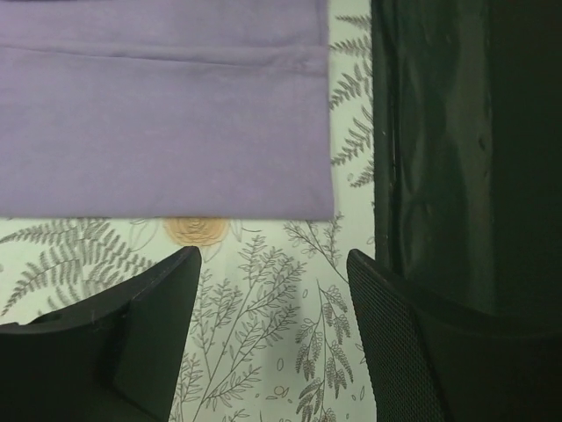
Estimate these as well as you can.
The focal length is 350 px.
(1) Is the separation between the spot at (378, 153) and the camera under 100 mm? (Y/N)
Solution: N.
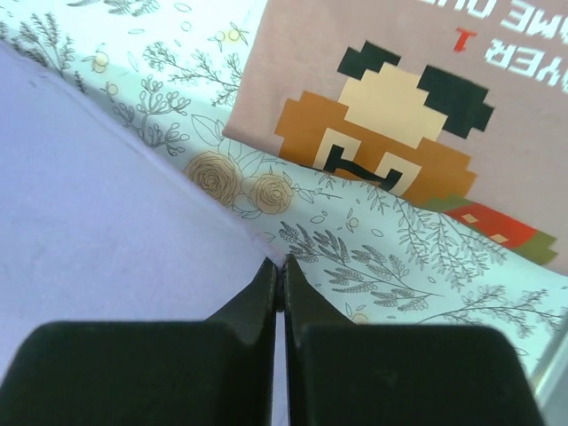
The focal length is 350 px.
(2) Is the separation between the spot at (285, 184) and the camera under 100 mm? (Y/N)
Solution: N.
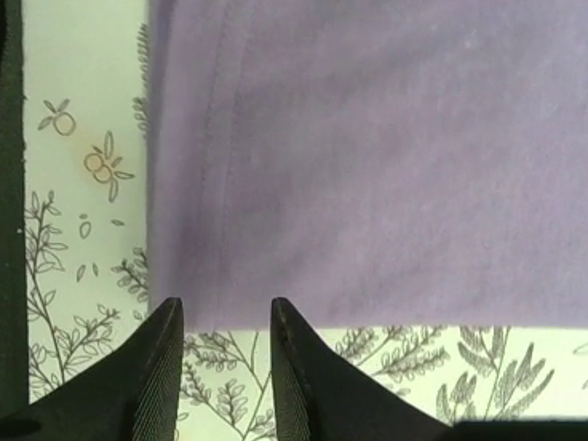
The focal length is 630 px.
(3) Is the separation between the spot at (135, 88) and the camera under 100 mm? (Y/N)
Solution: N.
